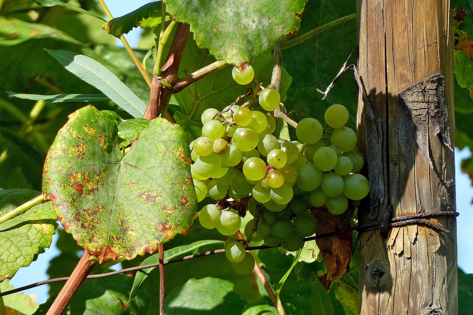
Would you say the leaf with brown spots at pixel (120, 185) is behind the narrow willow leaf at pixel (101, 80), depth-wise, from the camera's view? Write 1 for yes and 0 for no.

0

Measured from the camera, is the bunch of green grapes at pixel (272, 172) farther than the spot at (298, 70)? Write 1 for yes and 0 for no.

0

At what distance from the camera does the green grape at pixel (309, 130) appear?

34.7 centimetres

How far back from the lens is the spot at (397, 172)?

34.2 centimetres

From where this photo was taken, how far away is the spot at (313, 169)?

34.6 centimetres

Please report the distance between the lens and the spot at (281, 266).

47.8 centimetres

